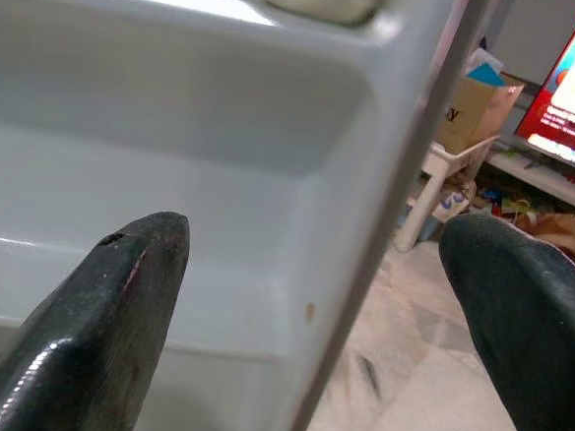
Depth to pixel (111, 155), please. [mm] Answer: 213 mm.
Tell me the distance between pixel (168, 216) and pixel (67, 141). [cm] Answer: 15.3 cm.
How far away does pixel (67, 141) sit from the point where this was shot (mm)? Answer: 209 mm.
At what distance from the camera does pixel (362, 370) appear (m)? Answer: 0.995 m.
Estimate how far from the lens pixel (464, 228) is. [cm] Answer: 9.3 cm.
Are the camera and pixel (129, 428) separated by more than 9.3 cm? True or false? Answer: False.
